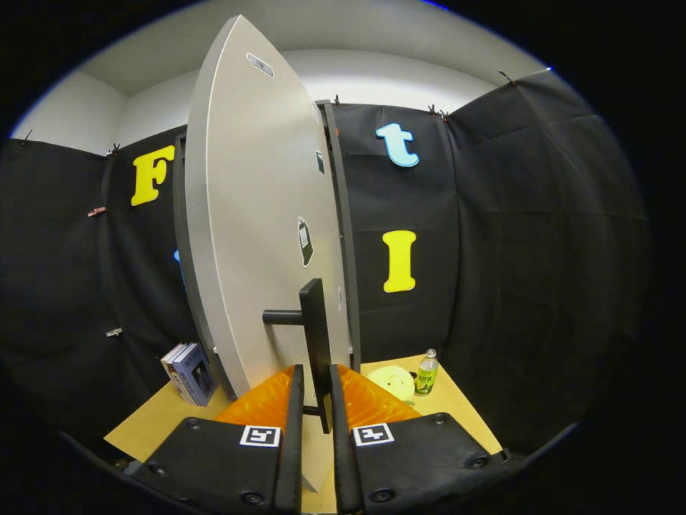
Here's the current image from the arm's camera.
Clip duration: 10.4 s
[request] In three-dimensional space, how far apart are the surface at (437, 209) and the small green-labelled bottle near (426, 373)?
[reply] Around 770 mm, point to point.
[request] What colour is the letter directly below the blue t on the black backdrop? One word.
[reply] Yellow
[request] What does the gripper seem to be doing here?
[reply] It looks like it's grasping the black handle on the light-coloured door-like panel, probably to open or close it.
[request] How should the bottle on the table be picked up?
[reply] Grip it gently around the body and keep it upright so it doesn't tip or get crushed.
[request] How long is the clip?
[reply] The clip is 10.4 s long.
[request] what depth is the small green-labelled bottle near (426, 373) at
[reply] It's about 508 mm away.
